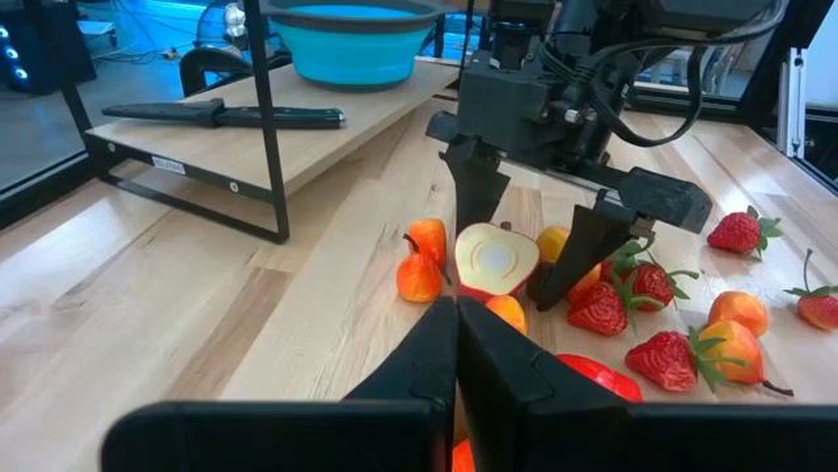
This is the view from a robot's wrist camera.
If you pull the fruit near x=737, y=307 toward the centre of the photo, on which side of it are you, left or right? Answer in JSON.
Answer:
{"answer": "left"}
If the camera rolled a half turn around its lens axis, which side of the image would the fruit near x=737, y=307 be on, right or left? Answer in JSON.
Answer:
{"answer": "left"}
